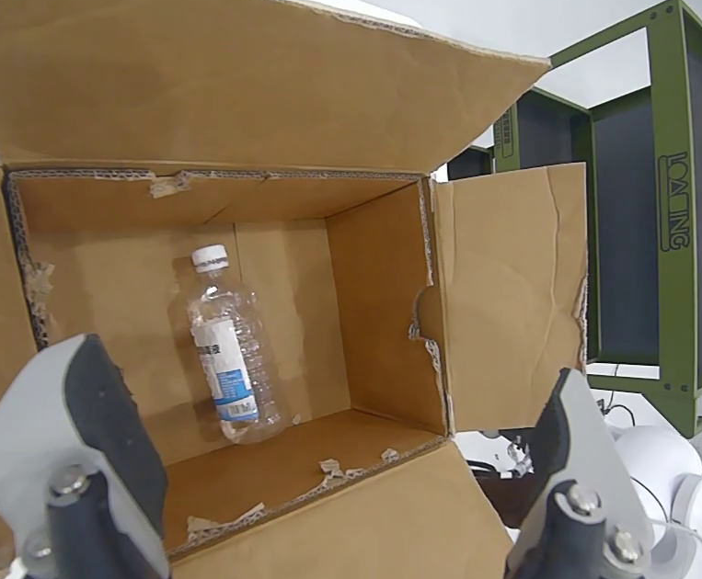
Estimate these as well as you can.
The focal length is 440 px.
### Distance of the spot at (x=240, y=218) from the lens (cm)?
The distance between the lens and the spot at (x=240, y=218) is 43.0 cm.

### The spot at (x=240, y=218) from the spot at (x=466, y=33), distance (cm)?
Between the spot at (x=240, y=218) and the spot at (x=466, y=33), the distance is 156.4 cm.

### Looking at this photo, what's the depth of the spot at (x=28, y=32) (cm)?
From the lens, the spot at (x=28, y=32) is about 15.9 cm away.

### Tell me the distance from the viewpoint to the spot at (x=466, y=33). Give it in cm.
The z-distance from the camera to the spot at (x=466, y=33) is 165.5 cm.

